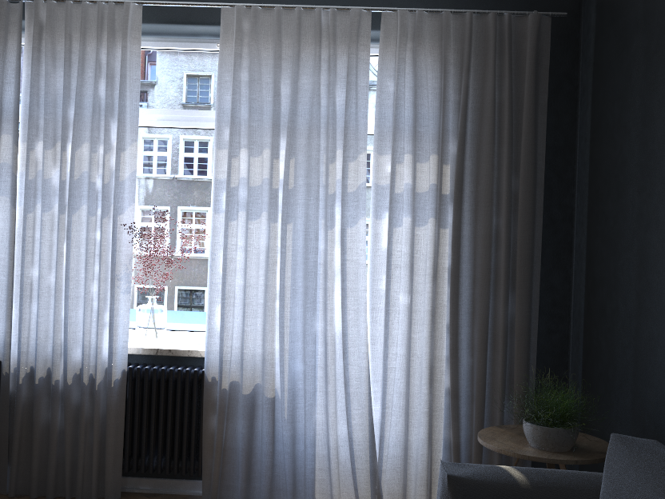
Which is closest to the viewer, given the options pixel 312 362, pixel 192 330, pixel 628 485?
pixel 628 485

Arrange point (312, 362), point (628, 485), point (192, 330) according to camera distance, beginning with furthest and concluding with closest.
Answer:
point (192, 330) > point (312, 362) > point (628, 485)

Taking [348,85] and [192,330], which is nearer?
[348,85]

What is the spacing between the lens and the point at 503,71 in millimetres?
3901

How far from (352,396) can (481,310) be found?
0.84m

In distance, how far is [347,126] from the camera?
3.88 m

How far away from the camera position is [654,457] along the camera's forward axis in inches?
95.1

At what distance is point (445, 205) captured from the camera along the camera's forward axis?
12.7 ft

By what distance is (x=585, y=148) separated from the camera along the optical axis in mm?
3959

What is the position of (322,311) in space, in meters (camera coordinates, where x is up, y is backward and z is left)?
(-0.34, -3.89, 0.06)

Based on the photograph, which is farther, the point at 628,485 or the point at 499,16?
the point at 499,16

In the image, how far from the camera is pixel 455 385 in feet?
12.7

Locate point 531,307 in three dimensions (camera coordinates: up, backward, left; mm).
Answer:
(-316, -3895, -1083)

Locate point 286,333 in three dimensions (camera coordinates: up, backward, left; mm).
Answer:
(-460, -3867, 251)

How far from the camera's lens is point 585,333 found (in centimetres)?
385

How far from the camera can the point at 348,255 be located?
3860 millimetres

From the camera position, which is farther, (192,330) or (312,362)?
(192,330)

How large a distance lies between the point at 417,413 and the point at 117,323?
1721mm

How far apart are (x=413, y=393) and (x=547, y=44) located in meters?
2.05

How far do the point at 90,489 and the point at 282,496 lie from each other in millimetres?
1068

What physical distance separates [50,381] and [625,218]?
3.14 metres

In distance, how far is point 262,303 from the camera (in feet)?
12.9

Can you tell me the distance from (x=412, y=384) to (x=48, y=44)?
275cm
